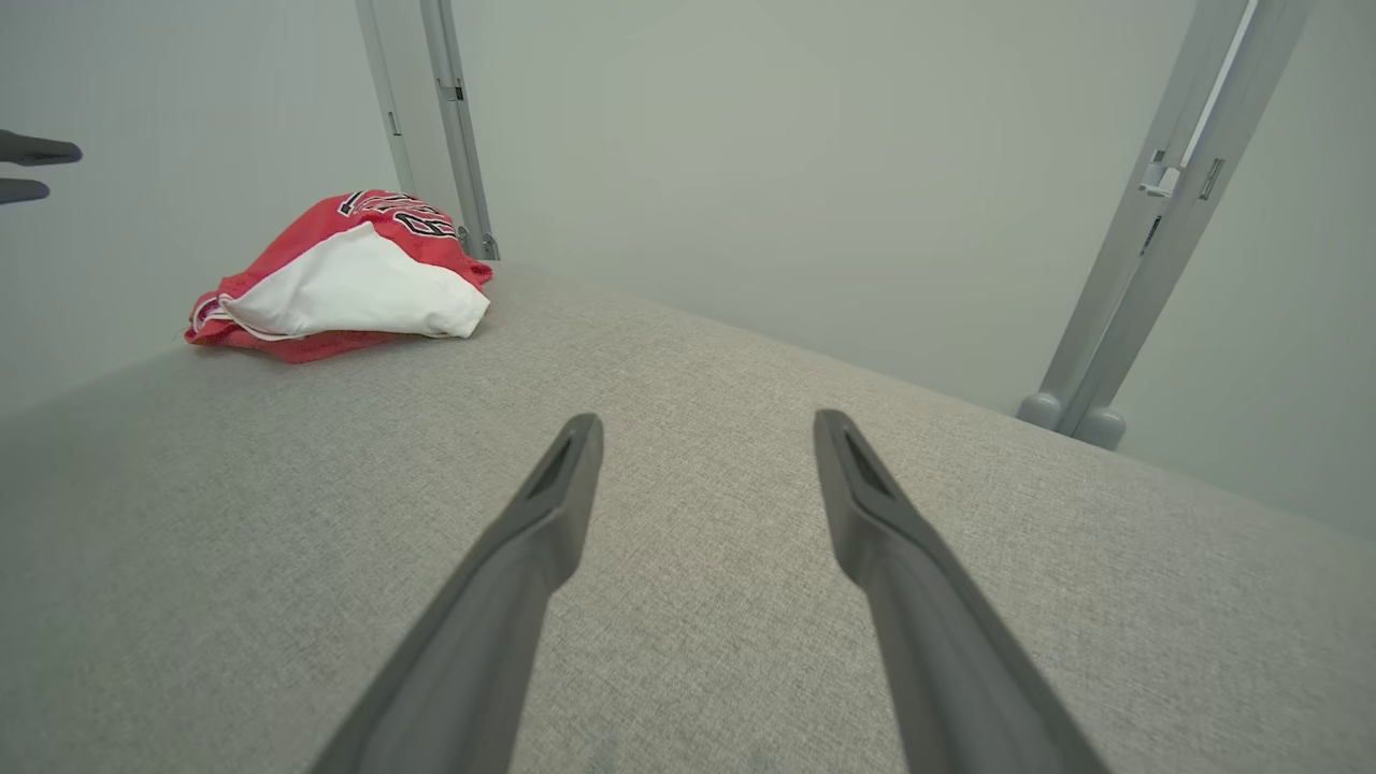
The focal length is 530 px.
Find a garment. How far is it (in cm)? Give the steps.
Pixel: (366, 275)
Edge pixels: (200, 297), (466, 256)
Apparent size = sqrt((466 - 200)^2 + (297 - 256)^2) = 269 px
Real size: about 20.7 cm
Depth = focal length * real size / apparent size = 530 * 20.7 / 269 = 40.8 cm
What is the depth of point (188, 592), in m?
0.221
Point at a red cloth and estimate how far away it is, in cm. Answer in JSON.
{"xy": [409, 221], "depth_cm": 43.2}
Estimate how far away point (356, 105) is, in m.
0.796
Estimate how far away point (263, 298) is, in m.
0.337
